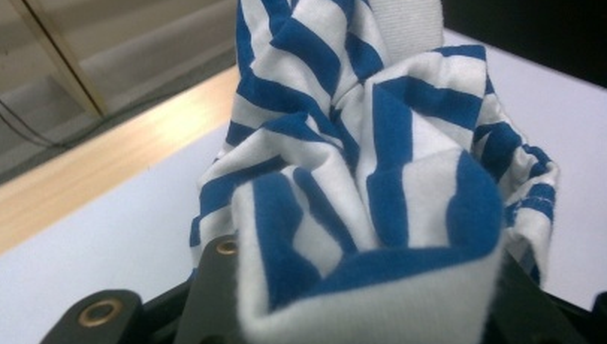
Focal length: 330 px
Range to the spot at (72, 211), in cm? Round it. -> about 29 cm
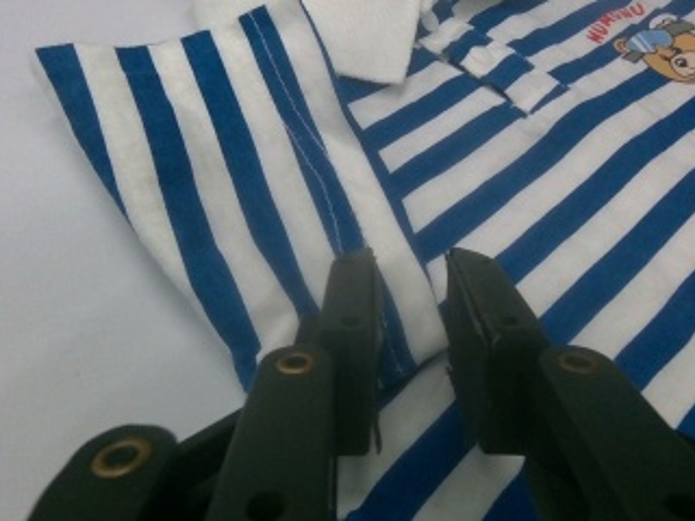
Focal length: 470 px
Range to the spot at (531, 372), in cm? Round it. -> about 7 cm
